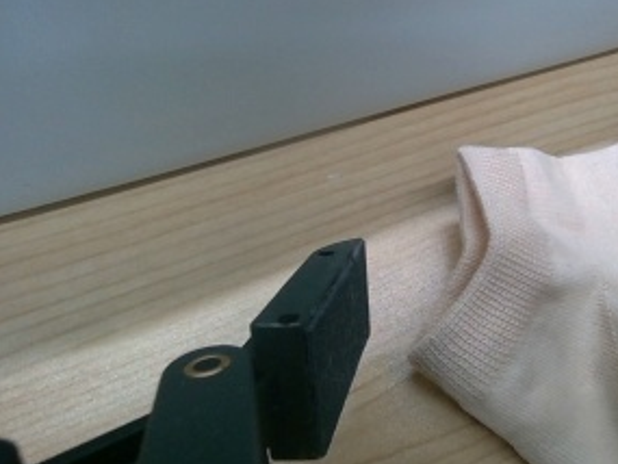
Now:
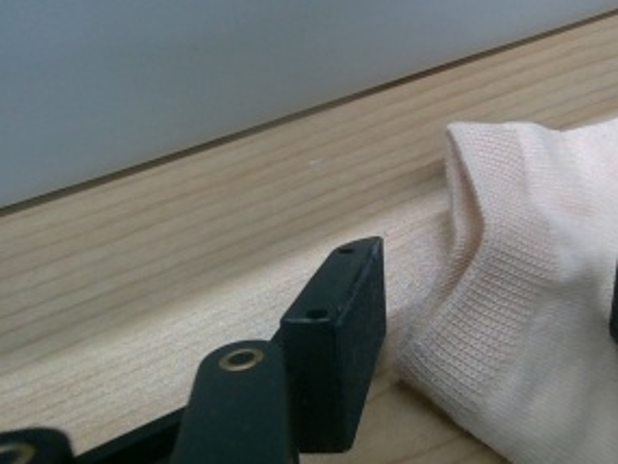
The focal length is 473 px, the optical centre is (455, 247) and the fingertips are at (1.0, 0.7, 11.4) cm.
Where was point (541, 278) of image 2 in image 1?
[539, 283]
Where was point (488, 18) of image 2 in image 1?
[494, 54]
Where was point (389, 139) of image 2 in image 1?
[402, 158]
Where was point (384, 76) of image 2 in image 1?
[397, 101]
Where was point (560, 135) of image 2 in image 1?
[557, 160]
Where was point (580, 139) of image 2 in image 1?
[573, 165]
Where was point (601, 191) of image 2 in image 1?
[593, 210]
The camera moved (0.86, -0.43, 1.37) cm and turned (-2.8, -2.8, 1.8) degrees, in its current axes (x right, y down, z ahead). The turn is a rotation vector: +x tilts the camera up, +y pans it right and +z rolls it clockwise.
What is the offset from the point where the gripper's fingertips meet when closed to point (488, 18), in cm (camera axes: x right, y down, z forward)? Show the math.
Same point in image 1: (494, 54)
Lens distortion: small
Without the rotation = (494, 54) rotated by (2.8, 2.8, -1.8) degrees = (512, 24)
Shift in x = 512 − 488 = 24 px
Pixels from centre = 512 − 455 = 57 px
Depth = (focal length × move right − pixels from centre × move ahead) ÷ shift = (473 × 0.86 − 57 × 1.37) ÷ 24 = (406.78 − 78.09) ÷ 24 = 328.69 ÷ 24 = 13.7 cm
Right of the camera = (x − centre x) × depth ÷ focal length = (488 − 455) × 13.7 ÷ 473 = 1.0 cm
Down from the camera = (y − centre y) × depth ÷ focal length = (18 − 247) × 13.7 ÷ 473 = -6.6 cm
Offset = (right, down, depth) − fingertips = (1.0, -6.6, 13.7) − (1.0, 0.7, 11.4) = (0.0, -7.3, 2.3) cm
Would the fingertips close on that exact spot? no
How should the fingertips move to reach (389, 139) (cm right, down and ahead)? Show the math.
Same point in image 1: (402, 158)
Lens distortion: small
Without the rotation = (402, 158) rotated by (2.8, 2.8, -1.8) degrees = (422, 136)
Shift in x = 422 − 389 = 33 px
Pixels from centre = 422 − 455 = -33 px
Depth = (focal length × move right − pixels from centre × move ahead) ÷ shift = (473 × 0.86 − (-33) × 1.37) ÷ 33 = (406.78 − (-45.21)) ÷ 33 = 451.99 ÷ 33 = 13.7 cm
Right of the camera = (x − centre x) × depth ÷ focal length = (389 − 455) × 13.7 ÷ 473 = -1.9 cm
Down from the camera = (y − centre y) × depth ÷ focal length = (139 − 247) × 13.7 ÷ 473 = -3.1 cm
Offset = (right, down, depth) − fingertips = (-1.9, -3.1, 13.7) − (1.0, 0.7, 11.4) = (-2.9, -3.8, 2.3) cm
Would the fingertips close on that exact spot? no
